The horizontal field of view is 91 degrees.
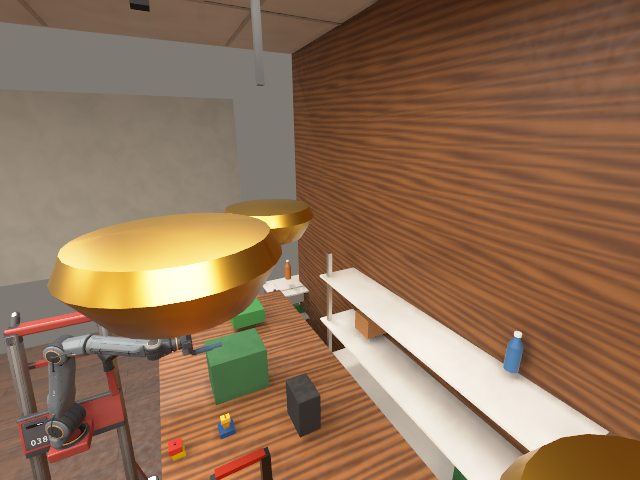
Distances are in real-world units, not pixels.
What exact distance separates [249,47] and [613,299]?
9.621 ft

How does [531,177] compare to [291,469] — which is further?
[291,469]

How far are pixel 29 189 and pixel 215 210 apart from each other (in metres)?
3.069

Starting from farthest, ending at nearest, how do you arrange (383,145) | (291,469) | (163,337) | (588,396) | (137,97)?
(137,97), (383,145), (291,469), (588,396), (163,337)

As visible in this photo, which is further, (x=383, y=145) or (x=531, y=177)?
(x=383, y=145)

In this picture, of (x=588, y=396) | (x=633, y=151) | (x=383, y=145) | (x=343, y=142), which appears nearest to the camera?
(x=633, y=151)

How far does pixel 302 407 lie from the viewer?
1.553 m

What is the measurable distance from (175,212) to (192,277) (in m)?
6.741

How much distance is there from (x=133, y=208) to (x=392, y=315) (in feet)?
19.756

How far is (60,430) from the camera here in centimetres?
147.9

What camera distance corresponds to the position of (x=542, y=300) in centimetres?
122.7

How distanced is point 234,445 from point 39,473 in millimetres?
999

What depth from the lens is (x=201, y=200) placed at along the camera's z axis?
262.38 inches

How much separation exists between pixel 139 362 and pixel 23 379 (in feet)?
7.366

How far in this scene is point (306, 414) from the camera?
5.180ft

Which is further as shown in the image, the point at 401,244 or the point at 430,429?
the point at 401,244

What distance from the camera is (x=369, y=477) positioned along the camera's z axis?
4.799 feet

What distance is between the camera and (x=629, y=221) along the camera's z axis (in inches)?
37.83

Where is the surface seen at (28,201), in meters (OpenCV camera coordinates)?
(-5.003, -0.661, 5.402)

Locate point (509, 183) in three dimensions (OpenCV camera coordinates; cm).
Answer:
(76.7, -22.9, 127.4)

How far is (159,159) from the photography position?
611.0 cm

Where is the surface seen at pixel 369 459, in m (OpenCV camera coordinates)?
(0.243, 1.077, 1.544)

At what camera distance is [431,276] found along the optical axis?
5.713 feet
